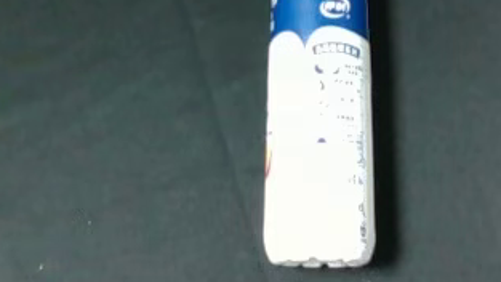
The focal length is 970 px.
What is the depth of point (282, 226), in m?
0.431
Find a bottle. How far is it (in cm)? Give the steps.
Pixel: (317, 204)
Opposite edges: (268, 80), (370, 80)
Apparent span = 370 − 268 = 102 px
True span ≈ 4.8 cm
Depth = focal length × true span ÷ apparent span = 970 × 4.8 ÷ 102 = 45.6 cm
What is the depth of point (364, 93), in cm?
45.4
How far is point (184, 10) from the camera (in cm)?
52.2
